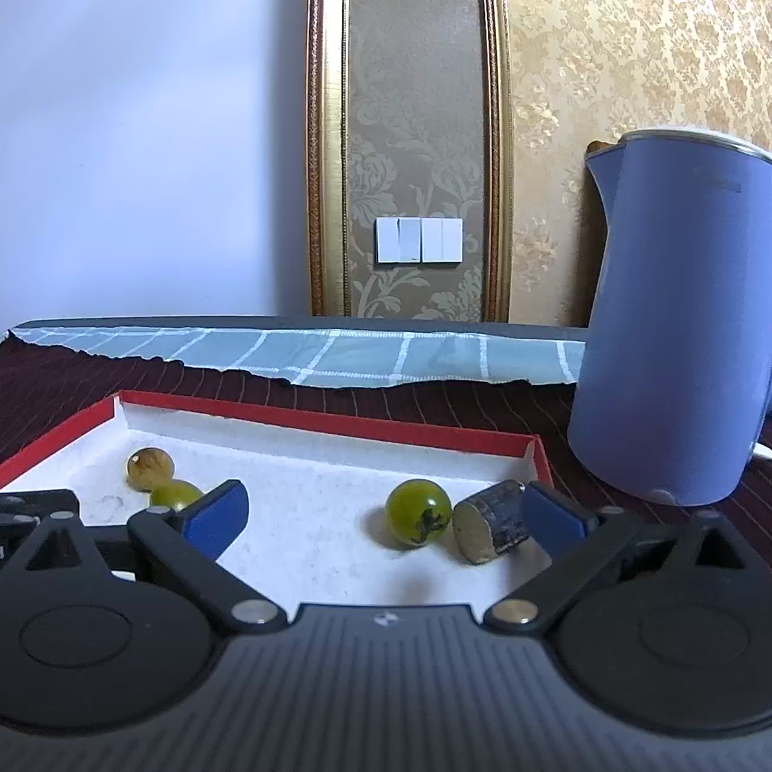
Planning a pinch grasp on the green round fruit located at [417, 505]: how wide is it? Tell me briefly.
Close to 3.1 centimeters.
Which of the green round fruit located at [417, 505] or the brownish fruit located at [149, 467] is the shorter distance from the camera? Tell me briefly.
Looks like the green round fruit.
